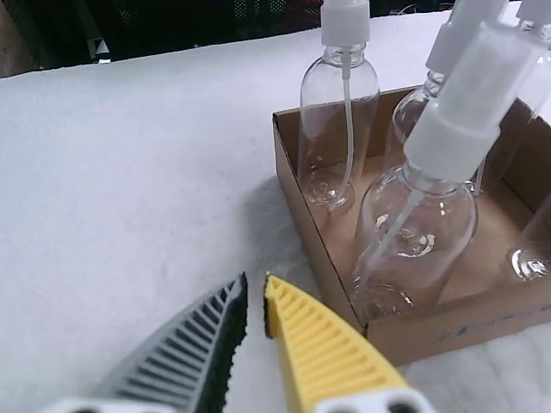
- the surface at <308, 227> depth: 22.5 cm.
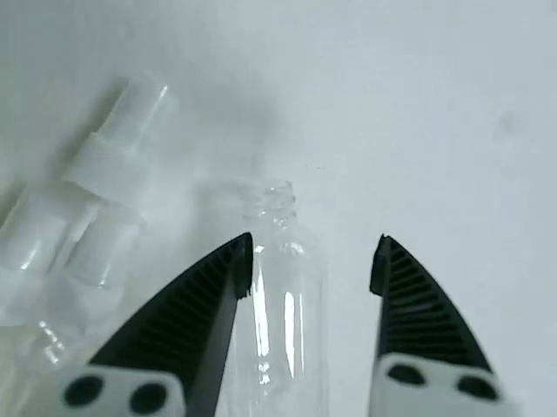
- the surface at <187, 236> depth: 17.5 cm.
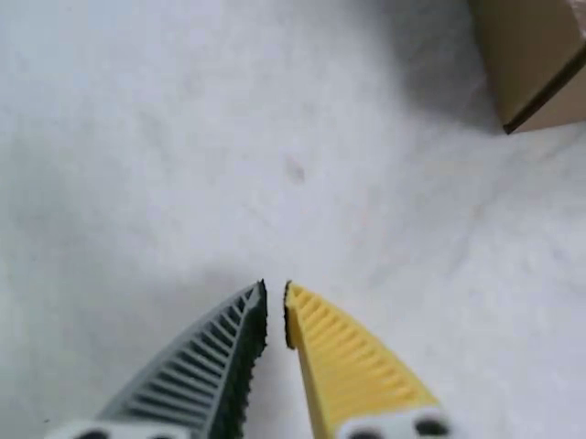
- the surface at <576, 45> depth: 10.7 cm.
